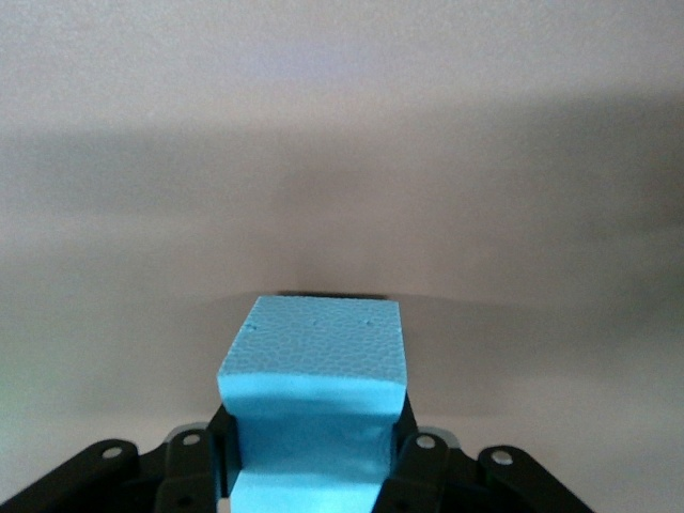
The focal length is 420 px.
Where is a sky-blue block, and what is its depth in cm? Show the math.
Pixel: (312, 373)
Endpoints: (224, 404), (402, 404)
Apparent size = 402 - 224 = 178 px
Physical size ≈ 5.5 cm
Depth = focal length * physical size / apparent size = 420 * 5.5 / 178 = 13.0 cm
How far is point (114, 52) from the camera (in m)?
0.14
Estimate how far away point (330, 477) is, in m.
0.14
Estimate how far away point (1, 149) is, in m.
0.16
